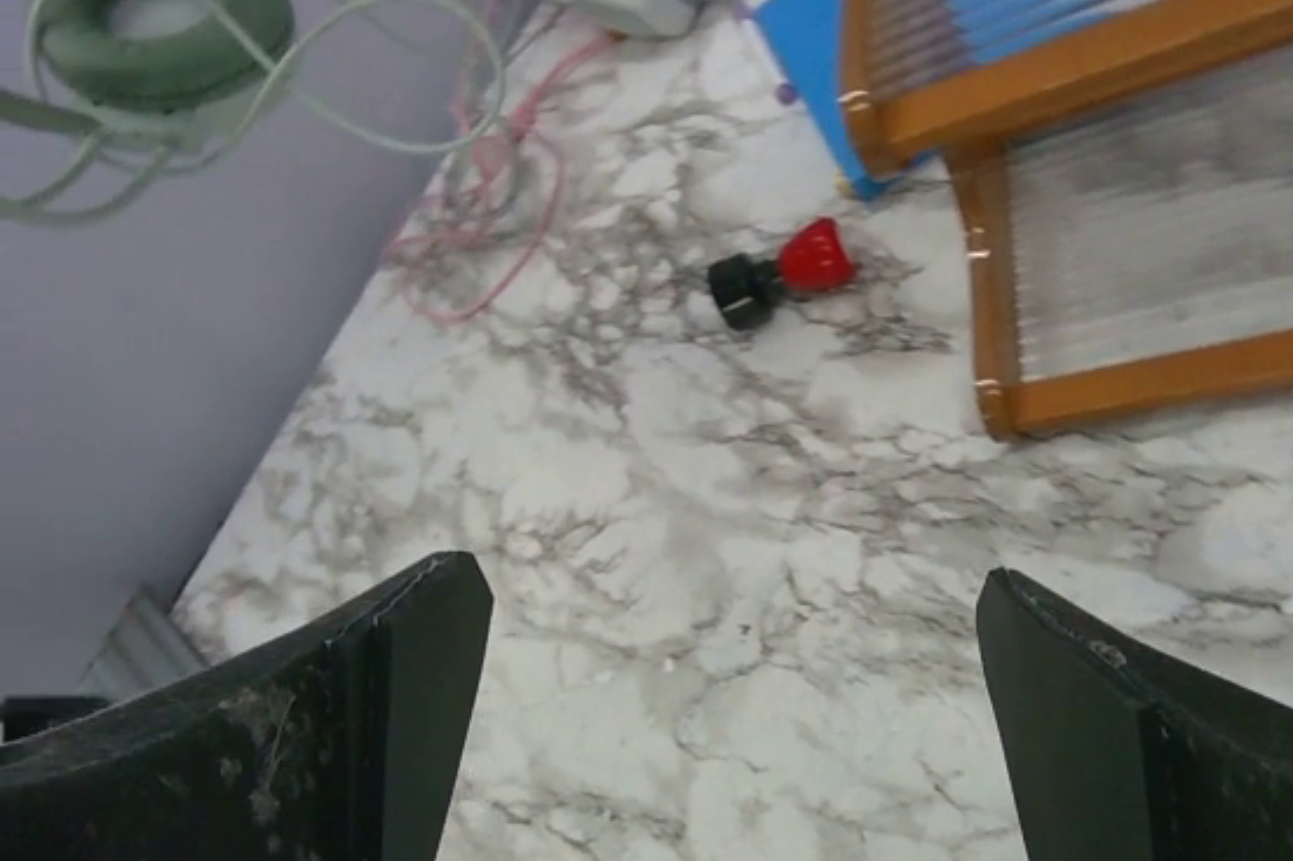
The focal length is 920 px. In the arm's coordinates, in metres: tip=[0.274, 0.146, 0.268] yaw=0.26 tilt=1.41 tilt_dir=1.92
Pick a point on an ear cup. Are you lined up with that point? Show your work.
Ear cup: pixel (191, 66)
Where the gripper would land, going straight down: (1085, 815)
Error right in the picture ≈ -0.228 m
Error up in the picture ≈ 0.258 m
Picture right, in the arm's axes = (cos(yaw), sin(yaw)) = (cos(0.26), sin(0.26)) = (0.966, 0.257)
Picture up, in the arm's axes = (-sin(yaw), cos(yaw)) = (-0.257, 0.966)
Move = error right × picture right + error up × picture up = -0.228 × (0.966, 0.257) + 0.258 × (-0.257, 0.966) = (-0.287, 0.191) m
New position = tip + move = (0.274, 0.146) + (-0.287, 0.191) = (-0.013, 0.337) m
Length of the move = √((-0.287)² + 0.191²) = 0.345 m
Lined up (within 0.02 m)? 0.345 ≥ 0.02, so no
